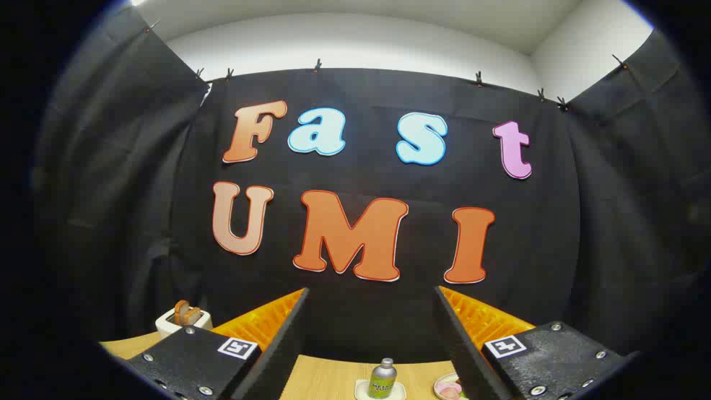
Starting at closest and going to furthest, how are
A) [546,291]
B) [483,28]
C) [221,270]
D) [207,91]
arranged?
[546,291] → [221,270] → [207,91] → [483,28]

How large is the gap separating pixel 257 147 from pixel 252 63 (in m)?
0.80

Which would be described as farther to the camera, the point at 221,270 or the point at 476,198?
the point at 221,270

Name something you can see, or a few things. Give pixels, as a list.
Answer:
- small green bottle [382, 379]

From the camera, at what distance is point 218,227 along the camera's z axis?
85.2 cm

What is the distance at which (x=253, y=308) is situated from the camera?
0.78 meters

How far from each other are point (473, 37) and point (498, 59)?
0.29 m

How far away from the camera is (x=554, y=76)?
101.4cm

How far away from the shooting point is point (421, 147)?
804mm

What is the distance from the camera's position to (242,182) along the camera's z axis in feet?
2.86

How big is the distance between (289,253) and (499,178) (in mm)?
815

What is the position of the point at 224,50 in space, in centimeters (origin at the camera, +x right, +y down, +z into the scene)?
(-96.5, -119.5, 114.5)

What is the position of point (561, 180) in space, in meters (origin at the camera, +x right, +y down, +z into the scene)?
(0.840, -0.087, 0.696)

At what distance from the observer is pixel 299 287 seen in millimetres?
772

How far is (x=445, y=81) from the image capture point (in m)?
0.85

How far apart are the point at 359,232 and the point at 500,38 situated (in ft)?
6.61

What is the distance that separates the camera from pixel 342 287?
29.65 inches

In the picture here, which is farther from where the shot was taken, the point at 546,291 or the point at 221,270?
the point at 221,270
